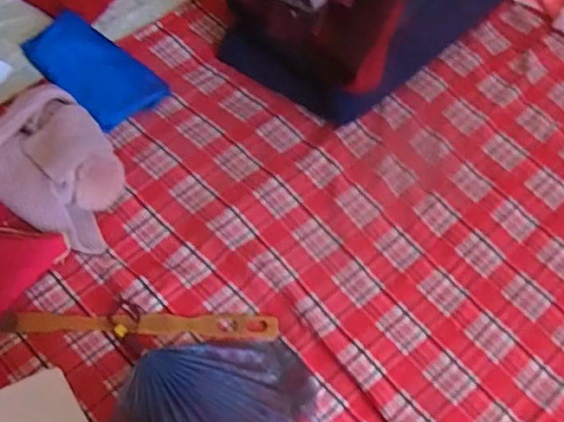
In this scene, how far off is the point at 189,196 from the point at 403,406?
0.506m

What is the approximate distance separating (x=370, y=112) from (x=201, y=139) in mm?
335

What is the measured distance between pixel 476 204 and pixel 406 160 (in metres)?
0.149

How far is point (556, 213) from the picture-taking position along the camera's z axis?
1.153 metres

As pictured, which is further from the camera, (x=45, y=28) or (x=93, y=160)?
(x=45, y=28)

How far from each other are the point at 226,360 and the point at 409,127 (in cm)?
58.0

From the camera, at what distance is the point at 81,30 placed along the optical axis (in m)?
1.219

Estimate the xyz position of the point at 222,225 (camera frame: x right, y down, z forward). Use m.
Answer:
(-0.107, 0.026, 1.027)

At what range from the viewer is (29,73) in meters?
1.158

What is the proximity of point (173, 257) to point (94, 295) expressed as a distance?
0.151 meters

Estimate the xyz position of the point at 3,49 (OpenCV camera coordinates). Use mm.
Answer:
(-580, -337, 1185)

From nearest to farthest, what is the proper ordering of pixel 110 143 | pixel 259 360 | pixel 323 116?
pixel 259 360, pixel 110 143, pixel 323 116

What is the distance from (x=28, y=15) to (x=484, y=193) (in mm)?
1003

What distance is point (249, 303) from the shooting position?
98.7cm

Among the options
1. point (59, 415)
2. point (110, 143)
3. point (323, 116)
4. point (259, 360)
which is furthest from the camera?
point (323, 116)

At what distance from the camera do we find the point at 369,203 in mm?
1096

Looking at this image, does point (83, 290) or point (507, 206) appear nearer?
point (83, 290)

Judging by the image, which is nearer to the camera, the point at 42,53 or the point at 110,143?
the point at 110,143

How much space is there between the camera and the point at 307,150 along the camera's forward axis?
113.0 cm

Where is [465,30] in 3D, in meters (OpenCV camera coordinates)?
(0.370, -0.367, 1.300)

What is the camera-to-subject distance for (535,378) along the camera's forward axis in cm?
98.7

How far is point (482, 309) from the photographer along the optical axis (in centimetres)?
103.4

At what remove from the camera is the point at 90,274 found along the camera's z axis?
97.5 centimetres
